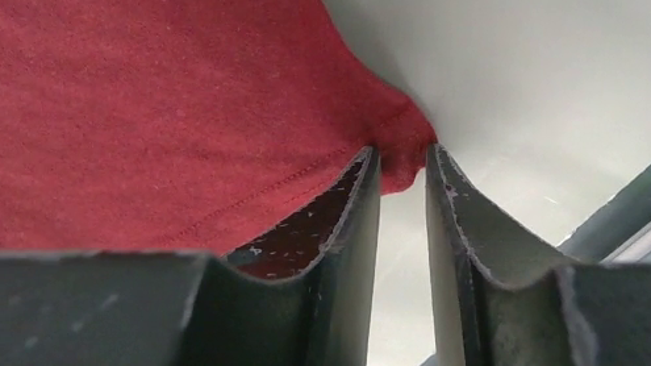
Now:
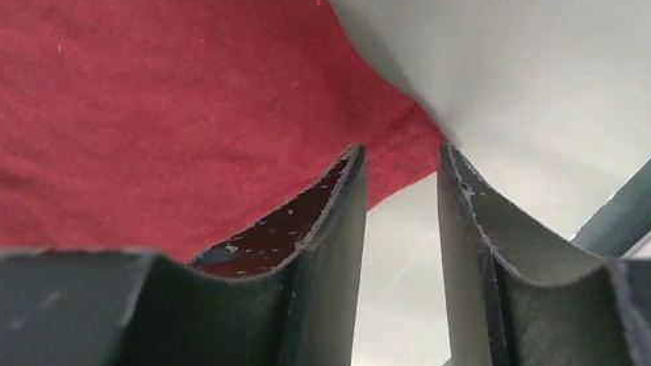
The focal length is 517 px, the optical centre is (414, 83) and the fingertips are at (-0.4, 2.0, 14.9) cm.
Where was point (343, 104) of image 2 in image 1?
[330, 100]
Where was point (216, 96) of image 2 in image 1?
[184, 88]
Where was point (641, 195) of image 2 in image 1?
[636, 194]
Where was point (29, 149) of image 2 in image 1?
out of view
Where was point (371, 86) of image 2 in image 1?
[361, 80]
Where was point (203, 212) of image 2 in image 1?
[170, 211]
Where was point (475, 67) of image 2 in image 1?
[477, 63]
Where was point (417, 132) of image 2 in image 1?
[410, 130]
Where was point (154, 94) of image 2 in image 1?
[112, 84]
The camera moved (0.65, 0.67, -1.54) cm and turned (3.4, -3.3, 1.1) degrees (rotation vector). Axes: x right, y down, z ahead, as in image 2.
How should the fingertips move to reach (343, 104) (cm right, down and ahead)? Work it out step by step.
In image 1: (330, 100)
Lens distortion: small
Without the rotation = (330, 100) rotated by (-3.4, 3.3, -1.1) degrees = (361, 132)
Disparity in y = 132 - 104 = 28 px
Pixels from centre = 132 - 83 = 49 px
Depth = (focal length · move down - pixels from centre · move ahead) / disparity = (517 · 0.67 - 49 · (-1.54)) / 28 = (346.39 - (-75.46)) / 28 = 421.85 / 28 = 15.1 cm
Right of the camera = (x - centre x) · depth / focal length = (343 - 414) · 15.1 / 517 = -2.1 cm
Down from the camera = (y - centre y) · depth / focal length = (104 - 83) · 15.1 / 517 = 0.6 cm
From the fingertips = (right, down, depth) - fingertips = (-2.1, 0.6, 15.1) - (-0.4, 2.0, 14.9) = (-1.7, -1.4, 0.2) cm
Between the fingers? maybe
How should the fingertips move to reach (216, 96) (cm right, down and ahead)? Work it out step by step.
In image 1: (184, 88)
Lens distortion: small
Without the rotation = (184, 88) rotated by (-3.4, 3.3, -1.1) degrees = (219, 122)
Disparity in y = 122 - 96 = 26 px
Pixels from centre = 122 - 83 = 39 px
Depth = (focal length · move down - pixels from centre · move ahead) / disparity = (517 · 0.67 - 39 · (-1.54)) / 26 = (346.39 - (-60.06)) / 26 = 406.45 / 26 = 15.6 cm
Right of the camera = (x - centre x) · depth / focal length = (216 - 414) · 15.6 / 517 = -6.0 cm
Down from the camera = (y - centre y) · depth / focal length = (96 - 83) · 15.6 / 517 = 0.4 cm
From the fingertips = (right, down, depth) - fingertips = (-6.0, 0.4, 15.6) - (-0.4, 2.0, 14.9) = (-5.6, -1.6, 0.7) cm
Between the fingers? no
